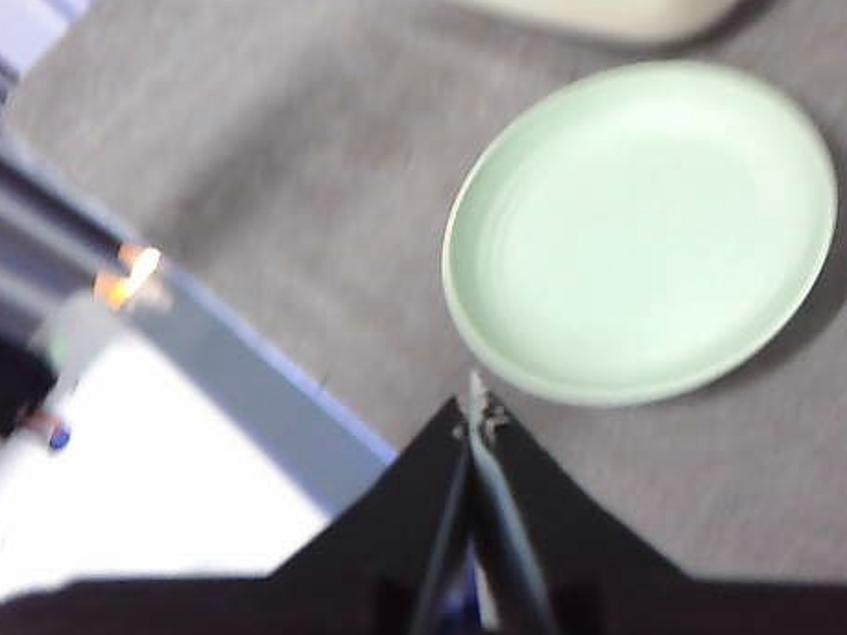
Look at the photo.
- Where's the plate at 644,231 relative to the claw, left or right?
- Pretty sure it's right.
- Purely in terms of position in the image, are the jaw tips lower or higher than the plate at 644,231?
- In the image, the jaw tips appear lower than the plate at 644,231.
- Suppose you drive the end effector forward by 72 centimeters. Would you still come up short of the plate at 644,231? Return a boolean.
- false
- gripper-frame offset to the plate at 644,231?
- Go 9.0 centimeters to the right, 7.2 centimeters down and 29.3 centimeters forward.
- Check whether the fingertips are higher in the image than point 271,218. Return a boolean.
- False.
